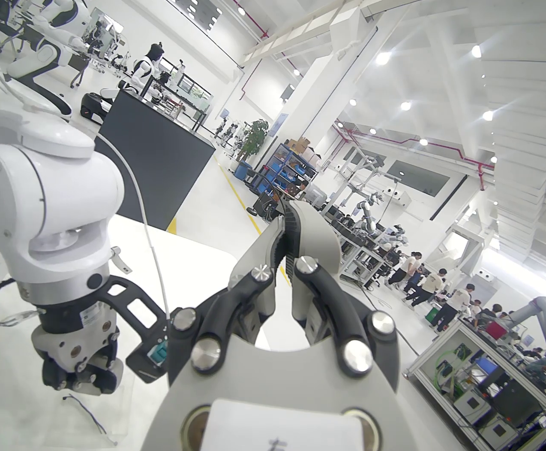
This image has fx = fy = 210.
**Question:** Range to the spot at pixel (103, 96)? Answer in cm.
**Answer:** 308.9

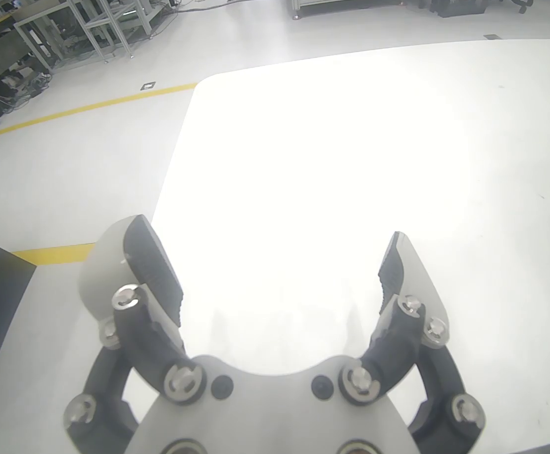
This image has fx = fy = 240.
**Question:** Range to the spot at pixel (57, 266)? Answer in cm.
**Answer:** 126.1

